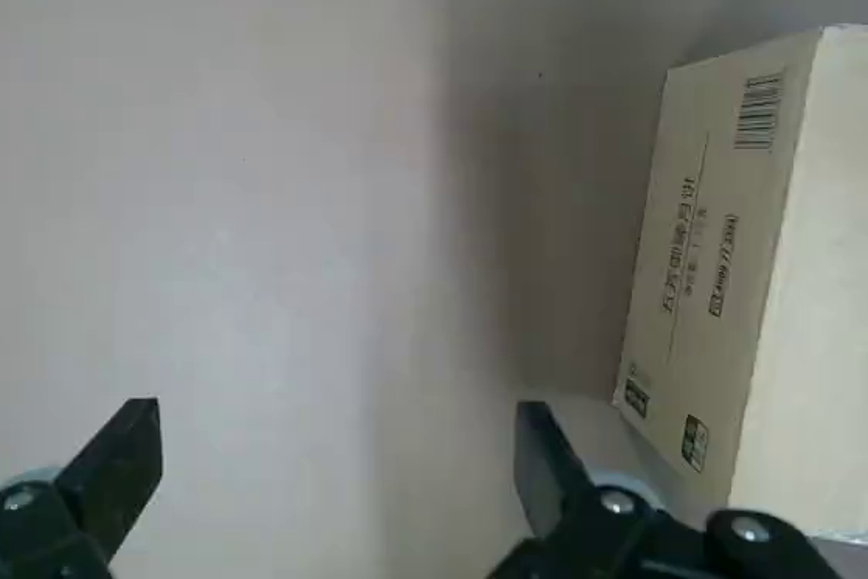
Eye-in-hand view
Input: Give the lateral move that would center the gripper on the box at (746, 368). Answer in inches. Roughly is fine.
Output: Right 10 inches.
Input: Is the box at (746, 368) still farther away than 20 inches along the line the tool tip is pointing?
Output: No.
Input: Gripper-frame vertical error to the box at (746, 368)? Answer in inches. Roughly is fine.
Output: Down 3 inches.
